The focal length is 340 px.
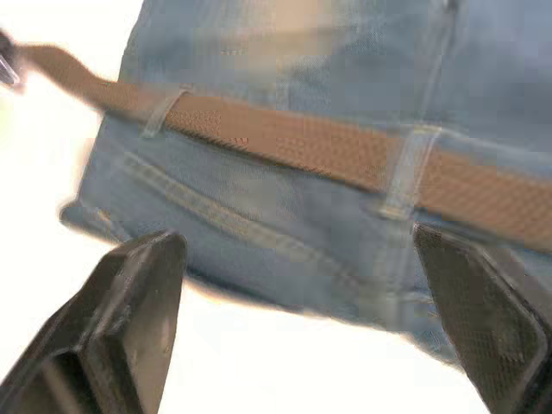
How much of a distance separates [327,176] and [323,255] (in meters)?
0.037

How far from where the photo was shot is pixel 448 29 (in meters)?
0.153

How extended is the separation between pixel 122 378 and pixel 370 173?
114 mm

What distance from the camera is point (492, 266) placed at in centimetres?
6.6

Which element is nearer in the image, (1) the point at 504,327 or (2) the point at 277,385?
(1) the point at 504,327

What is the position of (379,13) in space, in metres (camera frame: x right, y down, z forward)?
(0.055, -0.100, 0.175)

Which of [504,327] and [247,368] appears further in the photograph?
[247,368]

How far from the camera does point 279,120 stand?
169 millimetres

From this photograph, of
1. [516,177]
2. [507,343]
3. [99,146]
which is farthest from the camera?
[99,146]

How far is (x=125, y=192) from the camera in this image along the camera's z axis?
19.1 cm

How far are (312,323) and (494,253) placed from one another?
4.70 inches

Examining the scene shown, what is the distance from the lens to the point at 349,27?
7.13 inches

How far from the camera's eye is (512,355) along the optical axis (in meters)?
0.060

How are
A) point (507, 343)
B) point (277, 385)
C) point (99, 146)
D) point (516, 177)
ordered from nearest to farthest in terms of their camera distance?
point (507, 343) → point (516, 177) → point (277, 385) → point (99, 146)

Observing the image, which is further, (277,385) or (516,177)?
(277,385)

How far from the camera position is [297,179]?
157 mm

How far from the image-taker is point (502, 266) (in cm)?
6.5

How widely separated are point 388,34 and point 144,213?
0.518 feet

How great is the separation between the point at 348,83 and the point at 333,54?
0.023m

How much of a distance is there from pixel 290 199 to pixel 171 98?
10.2 cm

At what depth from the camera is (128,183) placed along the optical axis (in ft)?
0.630

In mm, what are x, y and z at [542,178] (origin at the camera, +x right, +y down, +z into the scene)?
(95, -9, 117)

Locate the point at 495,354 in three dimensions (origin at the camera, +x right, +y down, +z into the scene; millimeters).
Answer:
(43, 29, 64)
